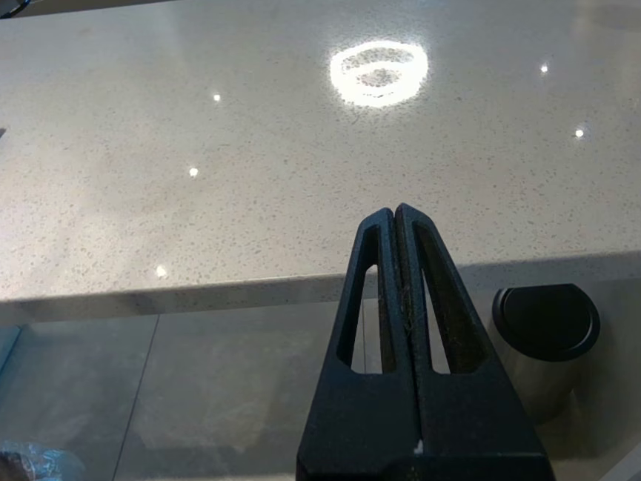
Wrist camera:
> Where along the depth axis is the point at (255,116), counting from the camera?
Depth: 54.2 cm.
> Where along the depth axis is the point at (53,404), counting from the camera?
Depth: 125.5 cm.
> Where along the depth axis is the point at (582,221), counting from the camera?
Depth: 37.9 cm.
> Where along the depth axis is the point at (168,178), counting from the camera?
Depth: 49.3 cm.
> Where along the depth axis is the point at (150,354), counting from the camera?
Depth: 130.8 cm.
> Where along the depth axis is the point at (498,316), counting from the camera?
Depth: 90.2 cm.
